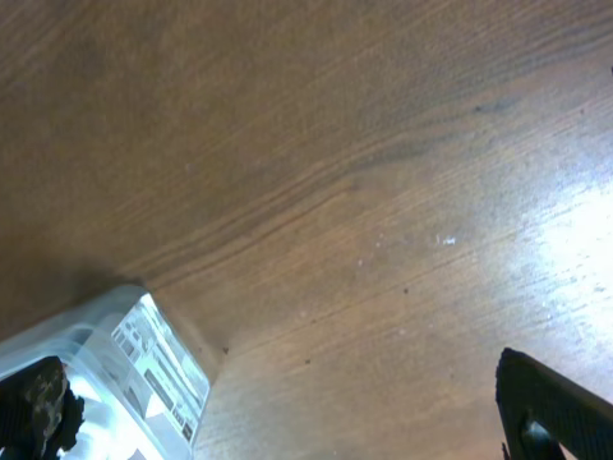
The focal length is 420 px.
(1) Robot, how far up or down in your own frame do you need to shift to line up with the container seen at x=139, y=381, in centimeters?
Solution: down 11.6
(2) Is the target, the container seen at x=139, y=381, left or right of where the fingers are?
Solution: left
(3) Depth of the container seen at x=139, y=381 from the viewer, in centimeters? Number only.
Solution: 24.9
